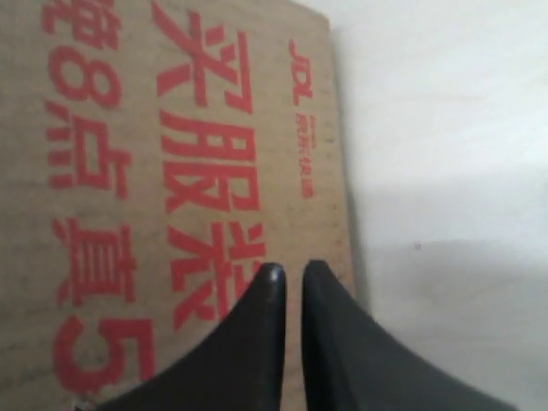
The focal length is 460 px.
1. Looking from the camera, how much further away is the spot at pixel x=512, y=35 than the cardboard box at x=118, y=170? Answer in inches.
approximately 0.9 inches
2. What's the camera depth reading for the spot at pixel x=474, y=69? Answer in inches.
approximately 6.2 inches
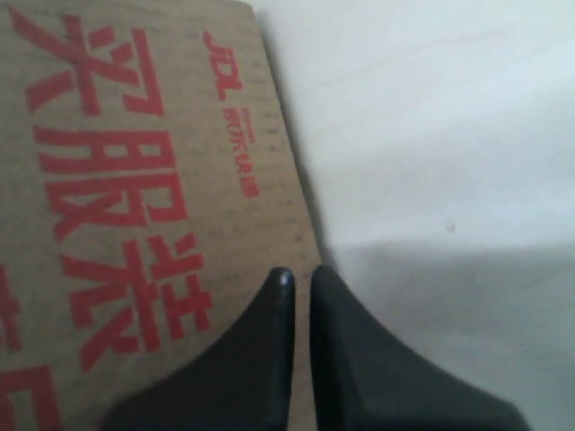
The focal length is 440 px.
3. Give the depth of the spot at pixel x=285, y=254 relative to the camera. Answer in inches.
approximately 5.5 inches
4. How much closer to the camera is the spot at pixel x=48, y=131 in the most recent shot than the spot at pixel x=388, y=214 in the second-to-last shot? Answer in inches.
3.4 inches
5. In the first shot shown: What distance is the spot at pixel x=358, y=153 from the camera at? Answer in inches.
approximately 7.4 inches
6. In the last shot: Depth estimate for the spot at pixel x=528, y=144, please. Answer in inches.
approximately 4.4 inches
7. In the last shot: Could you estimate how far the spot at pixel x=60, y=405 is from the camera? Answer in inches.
approximately 3.3 inches
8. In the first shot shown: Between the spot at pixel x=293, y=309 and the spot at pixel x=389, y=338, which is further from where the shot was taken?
the spot at pixel x=293, y=309
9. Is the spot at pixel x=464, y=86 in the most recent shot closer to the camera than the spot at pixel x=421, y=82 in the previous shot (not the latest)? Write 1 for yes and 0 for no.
1
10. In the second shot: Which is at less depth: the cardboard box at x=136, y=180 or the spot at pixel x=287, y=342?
the spot at pixel x=287, y=342
